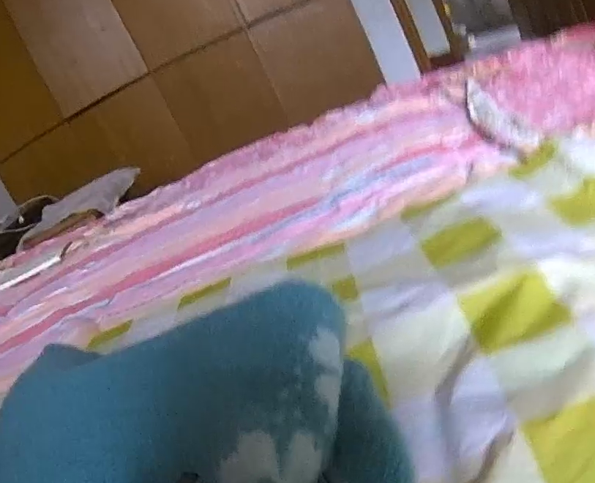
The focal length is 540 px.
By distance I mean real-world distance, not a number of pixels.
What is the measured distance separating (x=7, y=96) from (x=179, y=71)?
76.1cm

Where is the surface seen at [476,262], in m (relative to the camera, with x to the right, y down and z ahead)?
(0.117, 0.010, 0.345)

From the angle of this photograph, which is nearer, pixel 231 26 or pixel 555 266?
pixel 555 266

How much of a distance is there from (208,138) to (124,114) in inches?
14.35

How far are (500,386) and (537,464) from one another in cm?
5.4

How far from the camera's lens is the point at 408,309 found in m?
0.34

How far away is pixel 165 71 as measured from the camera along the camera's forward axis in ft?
6.82

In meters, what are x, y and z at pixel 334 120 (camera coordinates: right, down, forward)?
(0.074, -0.244, 1.076)

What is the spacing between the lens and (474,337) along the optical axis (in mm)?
283

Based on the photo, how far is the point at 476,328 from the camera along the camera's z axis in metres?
0.29

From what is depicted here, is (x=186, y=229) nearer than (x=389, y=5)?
Yes

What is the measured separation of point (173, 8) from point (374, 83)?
841 mm

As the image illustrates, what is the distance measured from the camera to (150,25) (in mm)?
2005

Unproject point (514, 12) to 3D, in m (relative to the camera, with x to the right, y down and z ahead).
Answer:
(1.614, -1.783, 3.645)

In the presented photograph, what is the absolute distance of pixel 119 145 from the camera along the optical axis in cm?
217.3

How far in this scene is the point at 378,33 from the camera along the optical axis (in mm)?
2225

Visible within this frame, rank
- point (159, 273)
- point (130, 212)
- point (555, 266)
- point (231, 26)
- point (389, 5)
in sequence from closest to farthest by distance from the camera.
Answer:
point (555, 266)
point (159, 273)
point (130, 212)
point (231, 26)
point (389, 5)

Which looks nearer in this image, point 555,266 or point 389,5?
point 555,266

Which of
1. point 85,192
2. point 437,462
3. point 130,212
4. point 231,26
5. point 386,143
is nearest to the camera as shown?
point 437,462

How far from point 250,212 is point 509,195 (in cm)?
36.2

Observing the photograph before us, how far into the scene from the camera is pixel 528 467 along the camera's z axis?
0.634 feet

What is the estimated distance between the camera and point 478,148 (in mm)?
578

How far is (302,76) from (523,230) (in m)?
1.88
